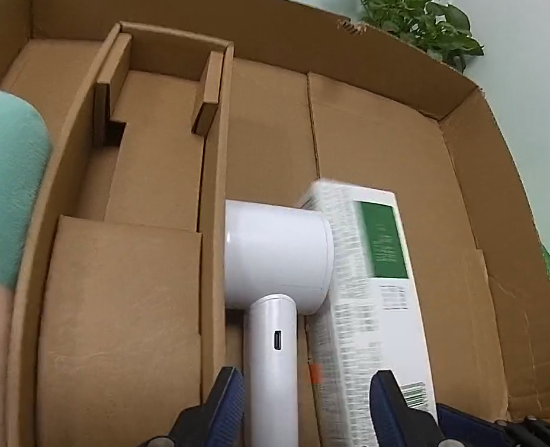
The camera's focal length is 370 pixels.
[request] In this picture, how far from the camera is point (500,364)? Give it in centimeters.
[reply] 26.2 centimeters
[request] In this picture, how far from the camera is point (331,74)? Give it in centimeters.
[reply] 34.5 centimeters
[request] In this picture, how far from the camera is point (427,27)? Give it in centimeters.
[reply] 80.9 centimeters
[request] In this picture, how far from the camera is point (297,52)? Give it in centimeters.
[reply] 32.1 centimeters
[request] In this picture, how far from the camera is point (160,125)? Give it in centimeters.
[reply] 21.2 centimeters
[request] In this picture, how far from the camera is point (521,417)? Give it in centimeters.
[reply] 22.8 centimeters
